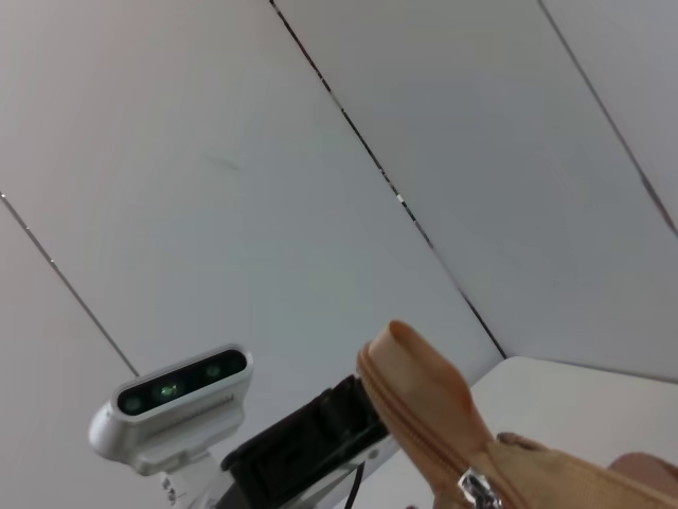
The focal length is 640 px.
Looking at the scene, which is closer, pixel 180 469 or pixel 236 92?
pixel 180 469

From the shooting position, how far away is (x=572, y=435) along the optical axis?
638 mm

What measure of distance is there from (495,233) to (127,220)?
17.19 inches

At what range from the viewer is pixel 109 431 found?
33.6 centimetres

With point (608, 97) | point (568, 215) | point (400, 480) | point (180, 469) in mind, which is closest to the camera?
point (180, 469)

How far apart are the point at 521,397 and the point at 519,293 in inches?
4.87

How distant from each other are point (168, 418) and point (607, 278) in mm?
441

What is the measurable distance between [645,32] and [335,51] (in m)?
0.443

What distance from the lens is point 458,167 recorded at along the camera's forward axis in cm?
72.6

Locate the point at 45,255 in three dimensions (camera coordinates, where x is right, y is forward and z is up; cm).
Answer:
(-34.7, 74.7, 0.1)

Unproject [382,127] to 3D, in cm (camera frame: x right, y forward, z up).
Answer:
(4.7, 82.0, 16.4)

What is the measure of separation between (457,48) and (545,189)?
0.519 feet

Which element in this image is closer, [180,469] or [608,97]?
[180,469]

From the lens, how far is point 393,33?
0.685 meters

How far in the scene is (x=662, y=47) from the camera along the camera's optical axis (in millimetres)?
433

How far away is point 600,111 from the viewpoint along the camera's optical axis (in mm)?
510

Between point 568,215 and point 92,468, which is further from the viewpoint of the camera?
point 92,468

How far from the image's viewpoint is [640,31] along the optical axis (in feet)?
1.448

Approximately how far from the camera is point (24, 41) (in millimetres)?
752

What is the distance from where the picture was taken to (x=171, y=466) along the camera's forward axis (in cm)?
35.4

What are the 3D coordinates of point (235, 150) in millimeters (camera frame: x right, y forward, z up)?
(-141, 821, 135)

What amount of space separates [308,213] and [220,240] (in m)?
0.121

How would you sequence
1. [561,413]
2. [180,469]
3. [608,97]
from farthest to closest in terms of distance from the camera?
1. [561,413]
2. [608,97]
3. [180,469]
